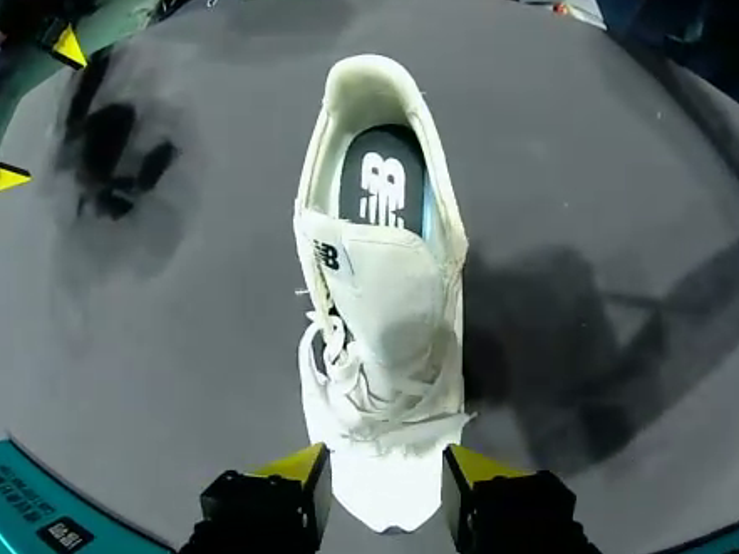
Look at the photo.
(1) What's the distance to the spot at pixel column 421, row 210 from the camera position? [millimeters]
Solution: About 200 mm
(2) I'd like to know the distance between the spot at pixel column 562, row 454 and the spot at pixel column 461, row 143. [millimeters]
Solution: About 267 mm
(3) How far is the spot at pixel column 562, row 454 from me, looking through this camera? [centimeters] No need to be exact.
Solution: About 23 cm
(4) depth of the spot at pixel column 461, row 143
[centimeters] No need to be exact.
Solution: About 27 cm
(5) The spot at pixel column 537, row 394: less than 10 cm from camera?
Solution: No
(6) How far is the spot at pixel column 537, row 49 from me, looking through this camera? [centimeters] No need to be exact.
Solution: About 28 cm
